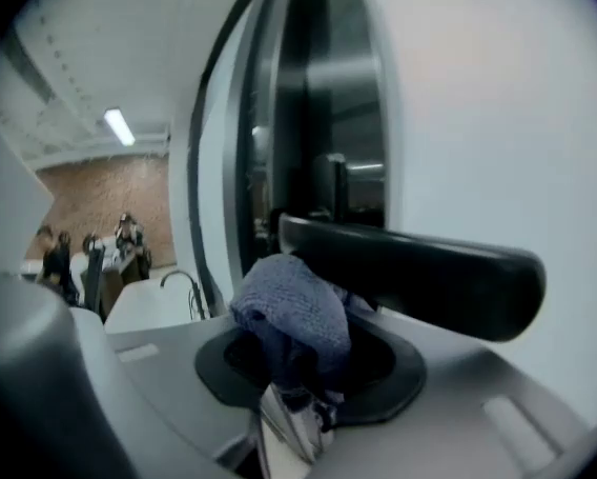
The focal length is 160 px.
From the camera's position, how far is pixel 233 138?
14.9 cm

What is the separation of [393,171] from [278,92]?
0.122m

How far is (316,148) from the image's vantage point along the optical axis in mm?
118

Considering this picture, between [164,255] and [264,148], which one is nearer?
[264,148]

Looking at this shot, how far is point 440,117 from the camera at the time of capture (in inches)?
2.34

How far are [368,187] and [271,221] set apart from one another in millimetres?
85

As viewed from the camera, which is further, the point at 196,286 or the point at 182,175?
the point at 182,175

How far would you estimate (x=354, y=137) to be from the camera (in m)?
0.096

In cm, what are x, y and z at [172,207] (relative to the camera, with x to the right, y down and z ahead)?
(-186.0, -43.0, 200.1)

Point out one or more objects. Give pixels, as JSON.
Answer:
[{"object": "blue cloth", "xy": [290, 306]}]

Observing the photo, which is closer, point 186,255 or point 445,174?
point 445,174

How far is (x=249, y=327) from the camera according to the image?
2.91 inches

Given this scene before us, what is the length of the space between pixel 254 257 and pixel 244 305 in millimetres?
102

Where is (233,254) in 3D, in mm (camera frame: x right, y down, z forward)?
(-78, 18, 185)

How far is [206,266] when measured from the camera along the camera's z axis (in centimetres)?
152.8

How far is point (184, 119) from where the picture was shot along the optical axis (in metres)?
1.760

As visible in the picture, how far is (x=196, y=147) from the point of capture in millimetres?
1283

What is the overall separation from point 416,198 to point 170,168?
112.30 inches
